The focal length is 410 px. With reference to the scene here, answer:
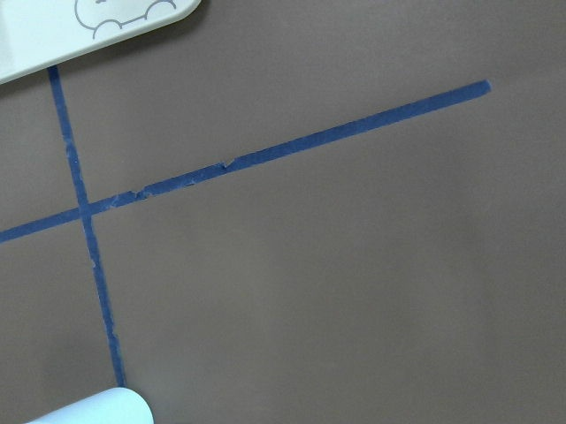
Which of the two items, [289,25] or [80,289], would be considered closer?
[289,25]

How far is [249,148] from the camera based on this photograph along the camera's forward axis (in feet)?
1.023

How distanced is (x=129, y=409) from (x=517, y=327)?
0.920 feet

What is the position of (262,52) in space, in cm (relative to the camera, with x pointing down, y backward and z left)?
(-12.0, -31.1, 1.7)

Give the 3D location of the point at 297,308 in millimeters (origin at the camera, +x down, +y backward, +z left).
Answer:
(72, -302, -10)

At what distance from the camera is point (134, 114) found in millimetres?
335

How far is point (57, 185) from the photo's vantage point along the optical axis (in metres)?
0.352

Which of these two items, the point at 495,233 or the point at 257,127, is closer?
the point at 495,233

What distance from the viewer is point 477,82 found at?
27.5 cm

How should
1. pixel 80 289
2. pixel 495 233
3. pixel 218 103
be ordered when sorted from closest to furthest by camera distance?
pixel 495 233 < pixel 218 103 < pixel 80 289

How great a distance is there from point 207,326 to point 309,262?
9.5 cm

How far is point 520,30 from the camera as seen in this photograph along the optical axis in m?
0.270

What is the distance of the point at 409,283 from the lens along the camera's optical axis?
284 millimetres

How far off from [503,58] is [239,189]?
204mm

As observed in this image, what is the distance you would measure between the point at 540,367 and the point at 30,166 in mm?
424

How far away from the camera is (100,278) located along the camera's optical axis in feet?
1.117

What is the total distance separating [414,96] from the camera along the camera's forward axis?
0.284 m

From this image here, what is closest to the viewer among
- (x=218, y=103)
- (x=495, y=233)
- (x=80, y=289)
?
(x=495, y=233)

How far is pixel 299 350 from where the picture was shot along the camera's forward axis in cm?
30.1

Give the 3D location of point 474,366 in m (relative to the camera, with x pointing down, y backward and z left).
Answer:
(0.104, -0.273, -0.127)

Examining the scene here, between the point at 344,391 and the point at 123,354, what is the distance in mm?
180

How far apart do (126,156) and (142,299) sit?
0.118 meters

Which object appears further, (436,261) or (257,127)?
(257,127)
